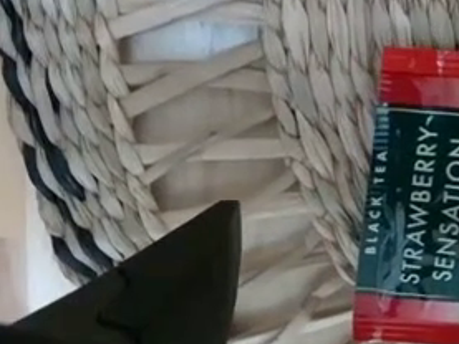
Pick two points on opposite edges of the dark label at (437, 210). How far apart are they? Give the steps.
Actual size ≈ 4.2 cm
Opposite edges: (427, 298), (450, 109)
Size in the image = sqrt((450 - 427)^2 + (298 - 109)^2) = 190 px
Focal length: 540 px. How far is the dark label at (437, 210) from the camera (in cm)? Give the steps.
Depth = focal length * actual size / size in the image = 540 * 4.2 / 190 = 11.9 cm
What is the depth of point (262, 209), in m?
0.123
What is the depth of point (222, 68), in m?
0.116
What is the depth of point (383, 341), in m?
0.124
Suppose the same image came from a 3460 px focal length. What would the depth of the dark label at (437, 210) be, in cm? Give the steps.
Depth = focal length * actual size / size in the image = 3460 * 4.2 / 190 = 76.5 cm
